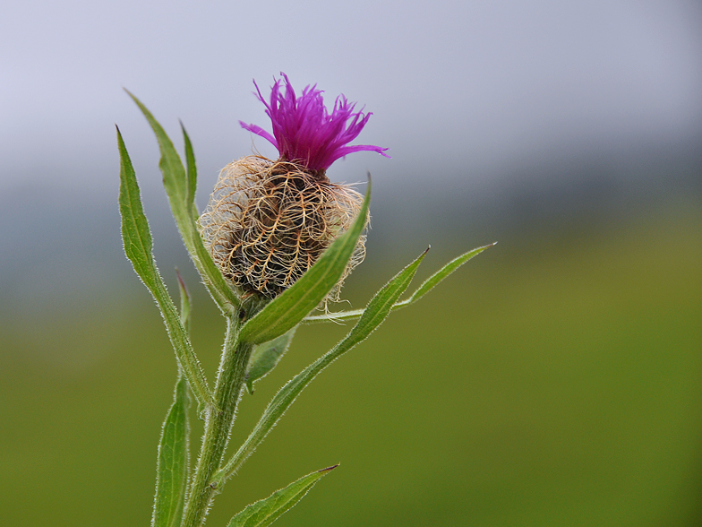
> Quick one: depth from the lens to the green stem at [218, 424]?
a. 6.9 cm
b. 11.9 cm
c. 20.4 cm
b.
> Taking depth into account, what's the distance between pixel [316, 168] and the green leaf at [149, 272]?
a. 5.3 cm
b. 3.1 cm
b.
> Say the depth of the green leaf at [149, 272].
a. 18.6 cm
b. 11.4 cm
b.
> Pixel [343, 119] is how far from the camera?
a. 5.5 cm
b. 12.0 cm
b.
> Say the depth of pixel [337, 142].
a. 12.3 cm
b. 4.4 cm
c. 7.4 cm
a.
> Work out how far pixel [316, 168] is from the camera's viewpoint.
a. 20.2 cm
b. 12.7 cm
b.
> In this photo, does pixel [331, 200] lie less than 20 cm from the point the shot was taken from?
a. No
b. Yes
b.
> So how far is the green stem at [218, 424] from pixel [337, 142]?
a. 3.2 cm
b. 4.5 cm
b.
